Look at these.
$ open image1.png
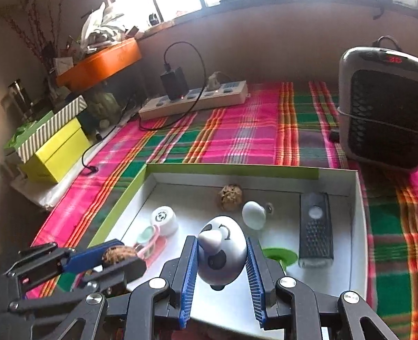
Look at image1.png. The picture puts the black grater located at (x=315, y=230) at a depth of 144 mm.
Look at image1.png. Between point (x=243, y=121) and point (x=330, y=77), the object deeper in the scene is point (x=330, y=77).
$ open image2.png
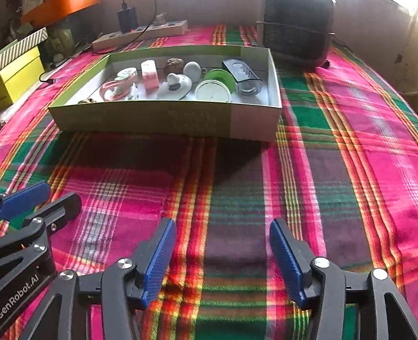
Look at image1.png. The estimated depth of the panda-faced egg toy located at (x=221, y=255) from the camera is 107 mm.
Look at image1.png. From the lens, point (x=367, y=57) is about 137 mm away.
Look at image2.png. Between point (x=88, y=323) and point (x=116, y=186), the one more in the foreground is point (x=88, y=323).
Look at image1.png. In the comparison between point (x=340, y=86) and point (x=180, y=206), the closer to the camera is point (x=340, y=86).
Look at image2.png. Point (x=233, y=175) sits 152 mm from the camera.
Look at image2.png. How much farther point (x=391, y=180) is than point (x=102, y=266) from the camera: 25 mm.
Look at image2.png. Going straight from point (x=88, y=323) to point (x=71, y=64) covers 549 mm.
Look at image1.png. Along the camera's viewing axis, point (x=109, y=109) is 545 mm out.
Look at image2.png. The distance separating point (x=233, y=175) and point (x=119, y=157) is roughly 99 mm.
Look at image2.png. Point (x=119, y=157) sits 170 mm from the camera.
